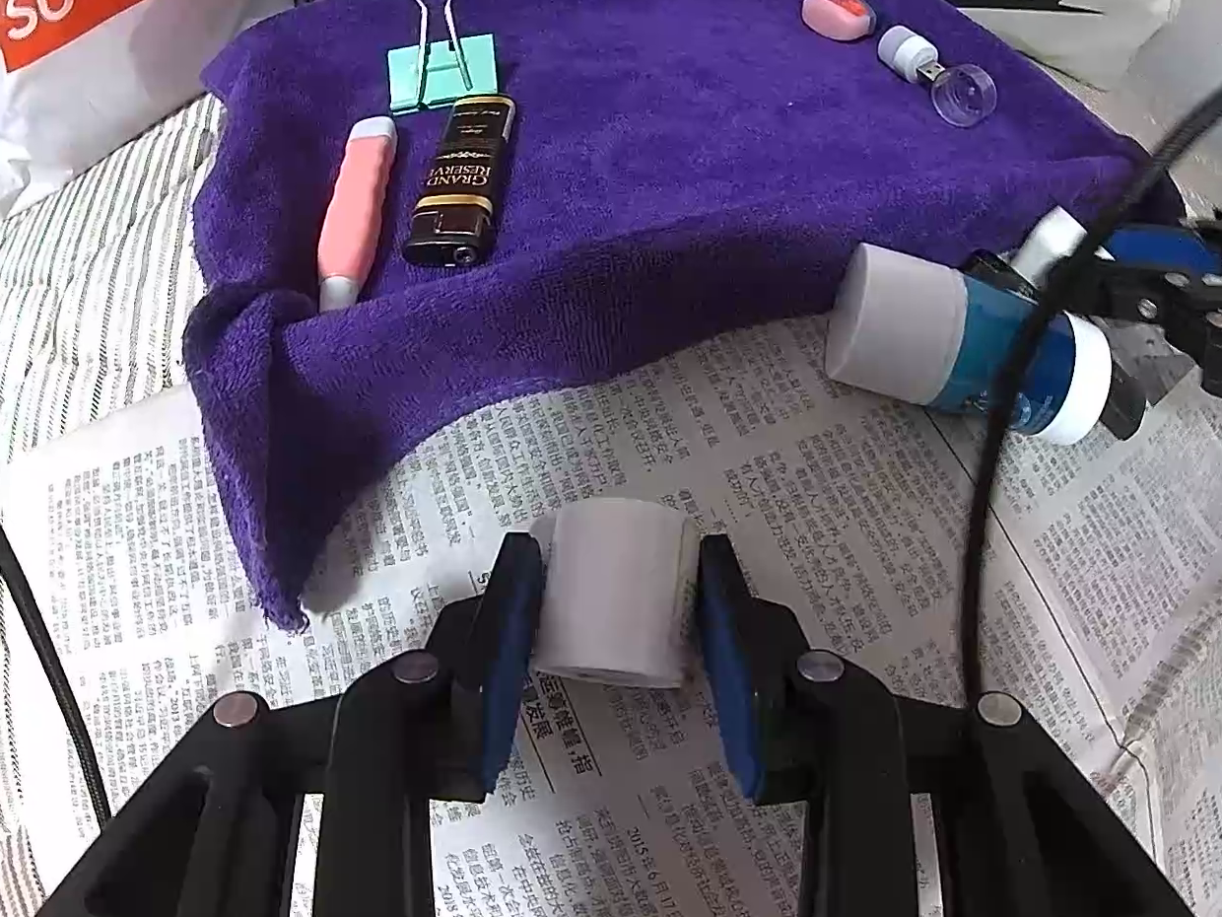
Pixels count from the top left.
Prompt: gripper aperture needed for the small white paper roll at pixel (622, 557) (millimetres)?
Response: around 27 mm

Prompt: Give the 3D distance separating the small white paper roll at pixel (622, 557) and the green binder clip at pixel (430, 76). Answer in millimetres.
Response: around 192 mm

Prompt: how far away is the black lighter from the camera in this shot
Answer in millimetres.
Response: around 158 mm

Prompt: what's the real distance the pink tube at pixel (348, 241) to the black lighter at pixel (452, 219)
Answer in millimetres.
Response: around 30 mm

